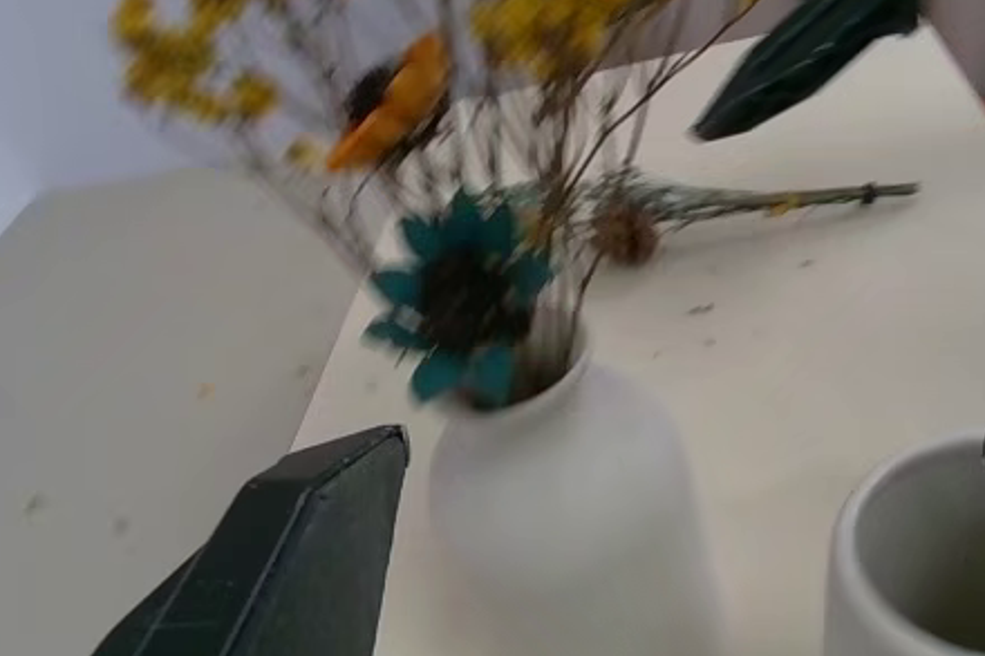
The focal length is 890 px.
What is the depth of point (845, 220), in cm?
45.6
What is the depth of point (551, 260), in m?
0.195
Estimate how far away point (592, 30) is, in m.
0.153
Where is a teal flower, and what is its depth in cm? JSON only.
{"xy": [462, 298], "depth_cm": 18.6}
